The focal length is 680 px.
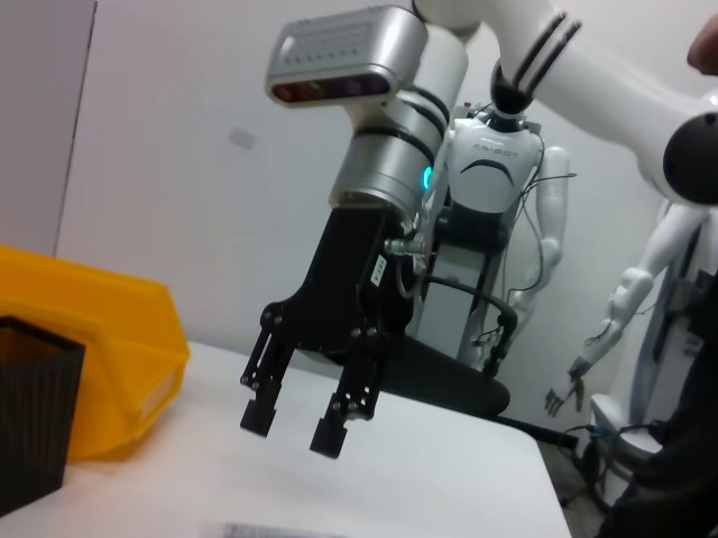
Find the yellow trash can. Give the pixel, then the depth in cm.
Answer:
(100, 359), 49.8 cm

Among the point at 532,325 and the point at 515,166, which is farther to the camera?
the point at 532,325

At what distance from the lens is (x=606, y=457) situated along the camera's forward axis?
2.610 metres

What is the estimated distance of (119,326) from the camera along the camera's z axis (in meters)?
0.631

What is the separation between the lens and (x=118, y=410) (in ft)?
1.673

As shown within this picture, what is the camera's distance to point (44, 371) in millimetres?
437

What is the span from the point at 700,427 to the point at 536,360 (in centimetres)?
158.6

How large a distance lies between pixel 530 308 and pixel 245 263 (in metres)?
1.677

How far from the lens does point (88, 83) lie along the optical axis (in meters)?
0.842

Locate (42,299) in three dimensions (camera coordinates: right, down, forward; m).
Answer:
(-0.282, 0.026, 0.629)

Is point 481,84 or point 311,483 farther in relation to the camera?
point 481,84

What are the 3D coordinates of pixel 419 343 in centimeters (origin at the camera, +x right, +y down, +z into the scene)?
(22.1, 23.5, 222.6)

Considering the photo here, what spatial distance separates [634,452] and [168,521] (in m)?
2.377

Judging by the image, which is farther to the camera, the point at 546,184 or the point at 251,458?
the point at 546,184

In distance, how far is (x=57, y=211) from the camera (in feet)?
2.864

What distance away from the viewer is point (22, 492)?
0.450m

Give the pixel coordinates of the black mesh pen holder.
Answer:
(28, 430)

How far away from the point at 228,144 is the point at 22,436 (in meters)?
0.494

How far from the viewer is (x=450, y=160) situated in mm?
2445
